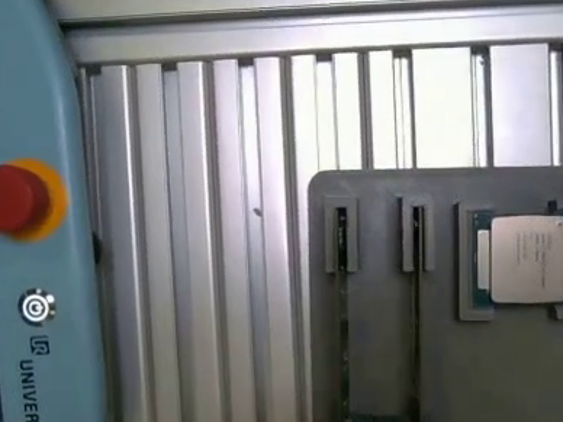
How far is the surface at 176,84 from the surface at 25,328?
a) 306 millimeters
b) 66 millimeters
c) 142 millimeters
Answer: c) 142 millimeters
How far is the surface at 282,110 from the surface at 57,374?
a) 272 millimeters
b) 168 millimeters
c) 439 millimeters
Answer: b) 168 millimeters
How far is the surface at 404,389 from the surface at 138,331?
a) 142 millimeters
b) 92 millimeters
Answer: a) 142 millimeters
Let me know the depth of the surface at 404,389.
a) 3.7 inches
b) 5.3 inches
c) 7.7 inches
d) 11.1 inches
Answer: d) 11.1 inches
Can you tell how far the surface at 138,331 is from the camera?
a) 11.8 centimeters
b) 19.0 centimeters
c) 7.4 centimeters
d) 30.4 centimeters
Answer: d) 30.4 centimeters
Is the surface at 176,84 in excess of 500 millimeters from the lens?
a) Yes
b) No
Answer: b) No
